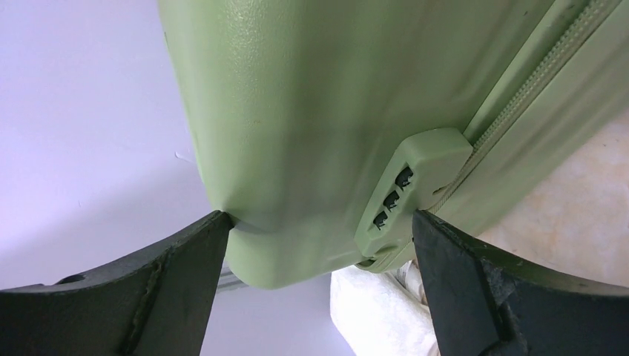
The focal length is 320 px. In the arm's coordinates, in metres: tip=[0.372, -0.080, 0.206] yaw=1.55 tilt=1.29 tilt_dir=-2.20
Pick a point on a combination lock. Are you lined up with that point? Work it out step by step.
Combination lock: pixel (404, 189)
Spot straight below the gripper: (319, 219)
Gap right in the image ≈ 0.020 m
Gap up in the image ≈ 0.018 m
Image right, in the arm's axes = (cos(yaw), sin(yaw)) = (cos(1.55), sin(1.55)) = (0.021, 1.000)
Image up, in the arm's axes = (-sin(yaw), cos(yaw)) = (-1.000, 0.021)
Move = gap right × image right + gap up × image up = 0.020 × (0.021, 1.000) + 0.018 × (-1.000, 0.021) = (-0.018, 0.020) m
Target = tip + move = (0.372, -0.080) + (-0.018, 0.020) = (0.354, -0.060) m
Distance to move = √((-0.018)² + 0.020²) = 0.027 m
Lined up (within 0.02 m)? 0.027 ≥ 0.02, so no
